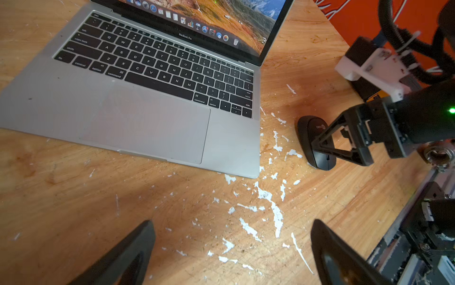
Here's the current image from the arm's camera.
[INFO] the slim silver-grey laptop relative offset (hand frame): left by 12 cm, up by 5 cm and forward by 18 cm
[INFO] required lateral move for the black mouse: right
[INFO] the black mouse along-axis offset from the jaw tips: 21 cm
